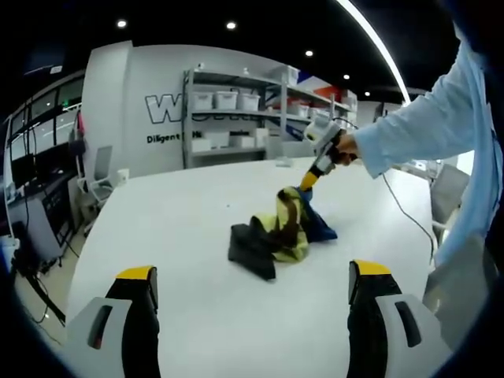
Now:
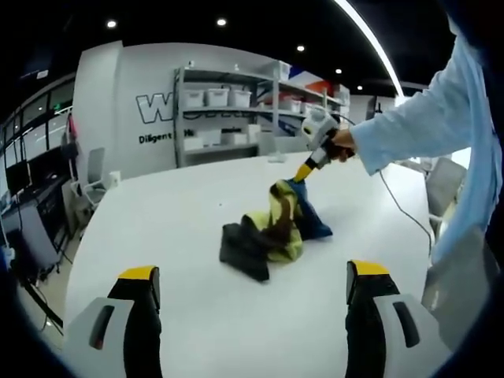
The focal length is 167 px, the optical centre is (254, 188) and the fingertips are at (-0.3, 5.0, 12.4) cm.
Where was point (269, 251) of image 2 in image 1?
[276, 252]
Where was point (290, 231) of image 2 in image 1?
[297, 233]
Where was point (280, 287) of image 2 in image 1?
[286, 286]
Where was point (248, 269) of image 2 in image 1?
[256, 268]
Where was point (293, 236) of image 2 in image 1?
[299, 239]
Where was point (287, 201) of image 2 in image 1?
[294, 206]
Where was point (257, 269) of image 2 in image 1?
[264, 269]
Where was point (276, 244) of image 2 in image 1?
[282, 246]
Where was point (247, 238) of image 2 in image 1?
[255, 238]
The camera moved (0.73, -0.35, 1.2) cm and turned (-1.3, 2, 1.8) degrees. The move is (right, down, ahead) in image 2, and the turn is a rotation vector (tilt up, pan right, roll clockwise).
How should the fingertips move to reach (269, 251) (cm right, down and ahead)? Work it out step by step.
Match in image 1: (276, 252)
Lens distortion: small
Without the rotation = (276, 252) rotated by (1.3, -2, -1.8) degrees = (272, 247)
Shift in y = 247 - 251 = -4 px, too small to triangulate
Depth by eye: about 30.3 cm
Right of the camera: about 2.8 cm
Down from the camera: about 12.0 cm
From the fingertips = (right, down, depth) - fingertips = (2.8, 12.0, 30.3) - (-0.3, 5.0, 12.4) = (3.1, 7.0, 17.9) cm
Would closing now pinch that exact spot? no
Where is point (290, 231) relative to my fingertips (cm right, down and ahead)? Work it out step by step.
Match in image 1: (297, 233)
Lens distortion: small
Without the rotation = (297, 233) rotated by (1.3, -2, -1.8) degrees = (292, 227)
Shift in y = 227 - 231 = -4 px, too small to triangulate
Depth by eye: about 31.2 cm
Right of the camera: about 7.0 cm
Down from the camera: about 8.3 cm
From the fingertips = (right, down, depth) - fingertips = (7.0, 8.3, 31.2) - (-0.3, 5.0, 12.4) = (7.3, 3.3, 18.8) cm
Would closing now pinch that exact spot? no
